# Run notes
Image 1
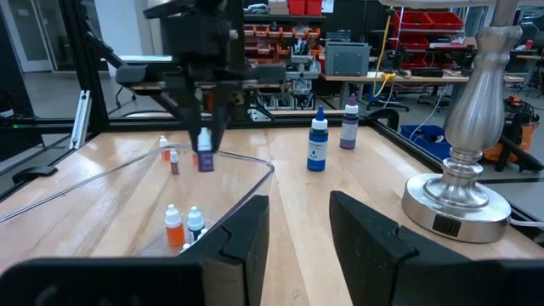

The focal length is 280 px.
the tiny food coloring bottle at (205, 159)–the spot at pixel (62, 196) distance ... 286 millimeters
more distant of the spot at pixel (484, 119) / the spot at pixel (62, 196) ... The spot at pixel (62, 196)
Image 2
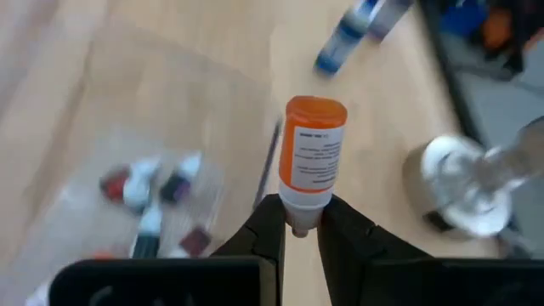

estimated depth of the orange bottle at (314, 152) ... 73 millimeters
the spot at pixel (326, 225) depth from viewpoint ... 85 millimeters
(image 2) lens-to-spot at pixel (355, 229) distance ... 72 millimeters
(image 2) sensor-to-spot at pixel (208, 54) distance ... 309 millimeters
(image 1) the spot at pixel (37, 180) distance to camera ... 459 millimeters
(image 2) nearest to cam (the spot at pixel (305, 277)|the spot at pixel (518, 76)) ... The spot at pixel (305, 277)
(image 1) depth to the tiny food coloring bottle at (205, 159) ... 294 millimeters
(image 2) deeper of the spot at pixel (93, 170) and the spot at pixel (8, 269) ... The spot at pixel (93, 170)
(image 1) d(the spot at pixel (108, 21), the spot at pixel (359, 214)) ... 5456 millimeters
